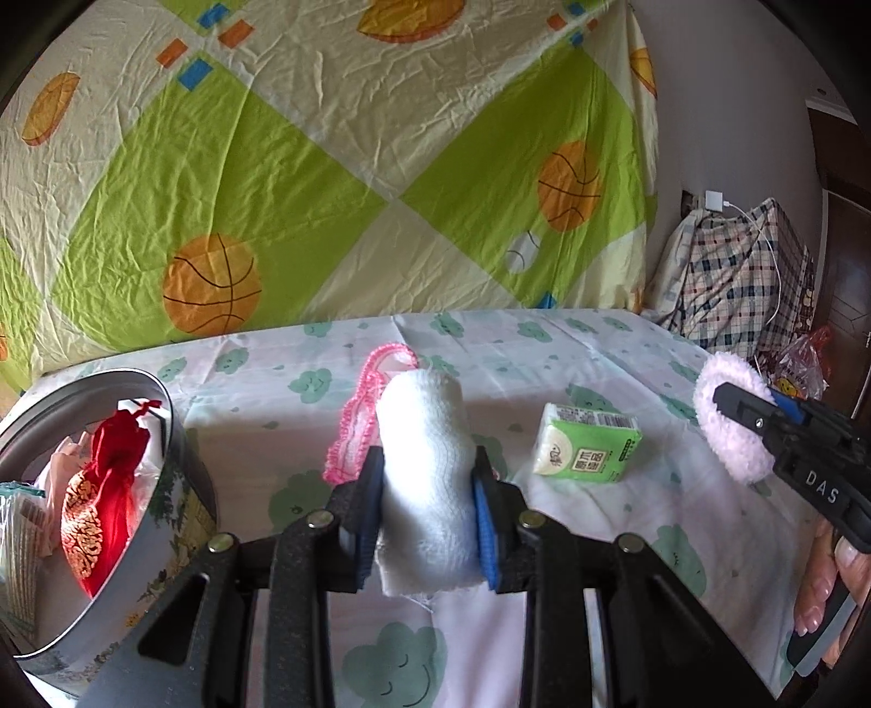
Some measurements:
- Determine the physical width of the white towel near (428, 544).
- Roughly 2.6 cm.
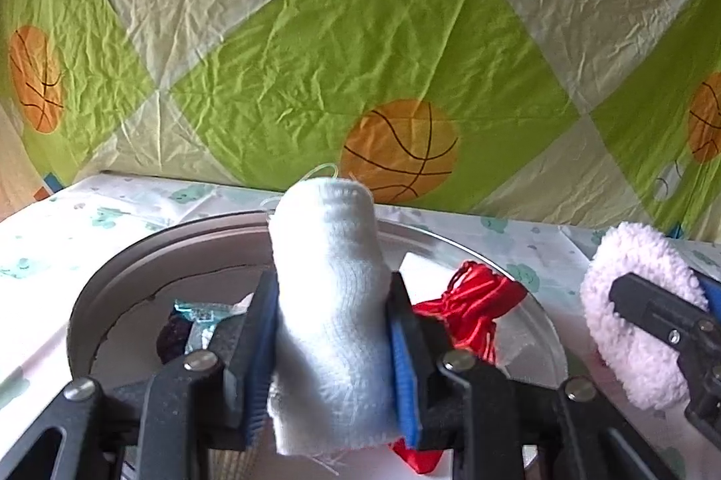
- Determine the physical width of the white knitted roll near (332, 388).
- Roughly 2.7 cm.
